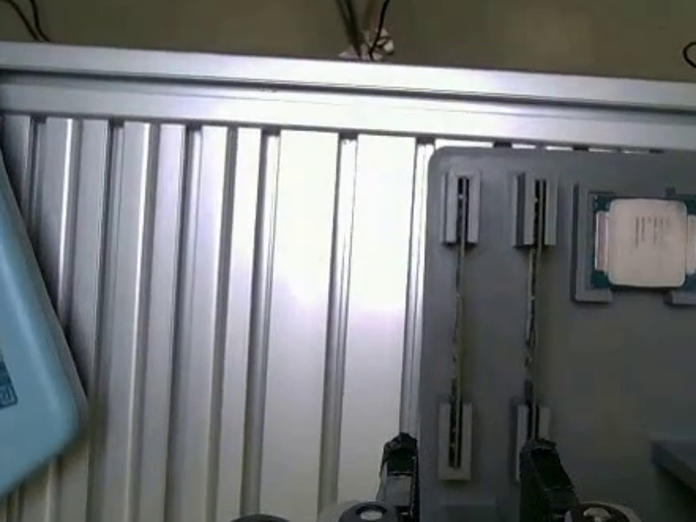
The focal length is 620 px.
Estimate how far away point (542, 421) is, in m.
0.287
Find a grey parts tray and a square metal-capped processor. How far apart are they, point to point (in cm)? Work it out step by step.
Grey parts tray: pixel (636, 365), depth ~ 30.6 cm
Square metal-capped processor: pixel (644, 237), depth ~ 29.5 cm
Offset in the image plane ~ 6.2 cm
Depth offset = 30.6 - 29.5 = 1.1 cm
Total distance = sqrt(offset in the image plane**2 + depth offset**2) = sqrt(6.2**2 + 1.1**2) = 6.3 cm
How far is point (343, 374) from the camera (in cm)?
31.8
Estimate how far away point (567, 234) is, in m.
0.305
